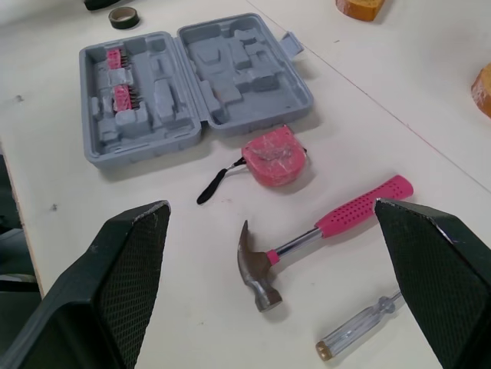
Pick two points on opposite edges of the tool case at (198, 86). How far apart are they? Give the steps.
Real size ≈ 25.4 cm
Endpoints: (82, 110), (293, 67)
Size in the image = sqrt((293 - 82)^2 + (110 - 67)^2) = 215 px
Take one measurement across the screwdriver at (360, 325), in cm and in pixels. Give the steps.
Real size ≈ 1.6 cm
Endpoints: (354, 316), (366, 333)
Size in the image = sqrt((366 - 354)^2 + (333 - 316)^2) = 21 px
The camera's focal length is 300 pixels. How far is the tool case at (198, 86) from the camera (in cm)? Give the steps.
Depth = focal length * real size / size in the image = 300 * 25.4 / 215 = 35.4 cm
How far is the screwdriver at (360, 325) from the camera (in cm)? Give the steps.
Depth = focal length * real size / size in the image = 300 * 1.6 / 21 = 22.9 cm
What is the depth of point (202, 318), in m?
0.235
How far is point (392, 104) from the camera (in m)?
0.365
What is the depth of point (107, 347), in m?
0.060
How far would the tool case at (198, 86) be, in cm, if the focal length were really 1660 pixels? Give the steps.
Depth = focal length * real size / size in the image = 1660 * 25.4 / 215 = 196.1 cm
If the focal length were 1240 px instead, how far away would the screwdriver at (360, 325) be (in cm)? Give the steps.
Depth = focal length * real size / size in the image = 1240 * 1.6 / 21 = 94.5 cm
